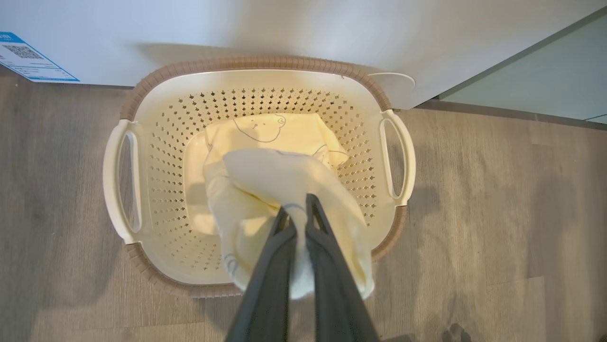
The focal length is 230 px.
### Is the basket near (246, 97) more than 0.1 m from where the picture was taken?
Yes.

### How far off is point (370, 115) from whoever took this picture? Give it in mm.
297 mm.

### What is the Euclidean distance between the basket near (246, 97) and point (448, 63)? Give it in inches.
10.0 in.

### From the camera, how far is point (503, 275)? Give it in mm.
472 mm.

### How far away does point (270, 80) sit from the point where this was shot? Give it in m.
0.288 m.

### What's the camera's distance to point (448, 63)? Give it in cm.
27.0 cm.

